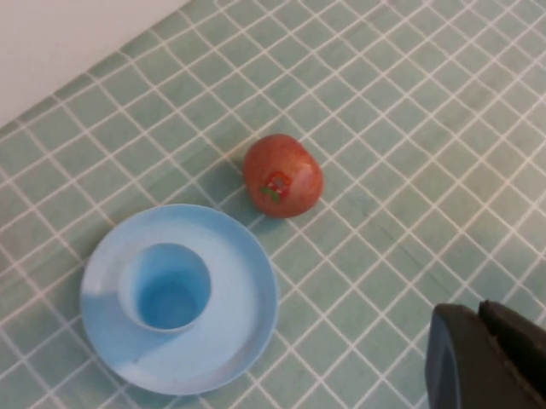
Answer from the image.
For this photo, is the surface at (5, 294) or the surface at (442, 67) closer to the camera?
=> The surface at (5, 294).
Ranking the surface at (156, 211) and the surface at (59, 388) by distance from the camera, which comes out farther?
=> The surface at (156, 211).
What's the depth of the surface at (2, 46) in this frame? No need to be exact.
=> 51 centimeters.
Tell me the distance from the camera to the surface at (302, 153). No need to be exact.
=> 55 centimeters.
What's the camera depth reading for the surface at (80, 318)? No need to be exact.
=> 50 centimeters.
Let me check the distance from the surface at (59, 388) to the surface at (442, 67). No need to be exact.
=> 59 centimeters.
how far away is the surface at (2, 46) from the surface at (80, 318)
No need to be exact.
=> 28 centimeters.
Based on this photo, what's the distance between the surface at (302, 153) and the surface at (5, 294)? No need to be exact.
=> 32 centimeters.
